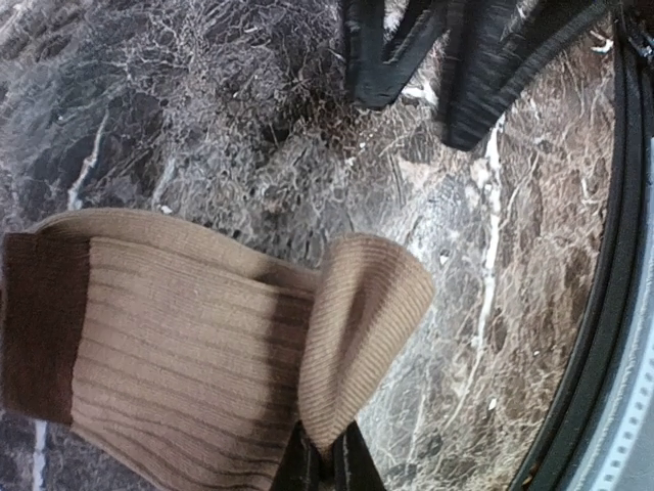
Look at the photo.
### If the brown cuff got shoved away from the tan sock near (157, 337), would it move to the right from the camera's view? Answer in JSON.
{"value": "no"}

### To decrease the gap between the tan sock near (157, 337) and the brown cuff by moving only the tan sock near (157, 337), do I sweep it left or right in the image? Answer in JSON.
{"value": "left"}

